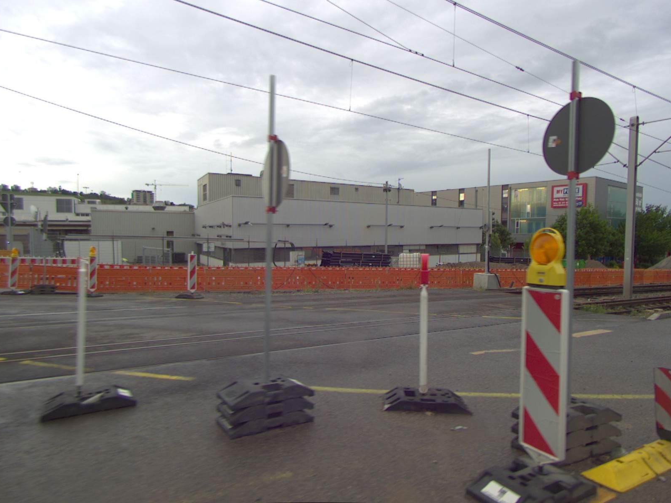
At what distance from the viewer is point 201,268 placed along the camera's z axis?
57.0 ft

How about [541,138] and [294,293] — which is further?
[294,293]

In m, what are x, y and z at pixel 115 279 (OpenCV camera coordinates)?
(-9.91, 1.22, 18.18)

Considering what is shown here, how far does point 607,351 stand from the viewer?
6632mm

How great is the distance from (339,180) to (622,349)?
178ft

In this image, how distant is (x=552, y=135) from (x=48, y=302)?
36.1 feet

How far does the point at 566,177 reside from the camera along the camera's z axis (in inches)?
122

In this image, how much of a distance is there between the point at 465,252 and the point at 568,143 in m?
54.4

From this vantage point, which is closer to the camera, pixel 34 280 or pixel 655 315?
pixel 655 315

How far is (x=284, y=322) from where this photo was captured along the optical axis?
8136 millimetres

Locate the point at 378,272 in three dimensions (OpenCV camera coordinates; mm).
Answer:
(2108, 1000, 20411)

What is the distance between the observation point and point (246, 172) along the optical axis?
169 feet

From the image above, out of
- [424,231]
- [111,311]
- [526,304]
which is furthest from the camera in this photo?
[424,231]

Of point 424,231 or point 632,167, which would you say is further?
point 424,231

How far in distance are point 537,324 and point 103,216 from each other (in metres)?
54.6

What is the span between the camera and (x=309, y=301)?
11.6 metres

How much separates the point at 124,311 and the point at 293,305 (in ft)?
12.9

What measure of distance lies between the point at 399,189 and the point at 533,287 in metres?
65.3

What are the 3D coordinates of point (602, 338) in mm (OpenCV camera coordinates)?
(4809, 1515, 7623)

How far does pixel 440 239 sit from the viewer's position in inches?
2065

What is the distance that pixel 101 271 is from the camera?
15957 mm

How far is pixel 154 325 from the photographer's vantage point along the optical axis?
24.4ft

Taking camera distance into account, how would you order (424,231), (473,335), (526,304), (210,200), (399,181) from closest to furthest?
(526,304) < (473,335) < (210,200) < (424,231) < (399,181)
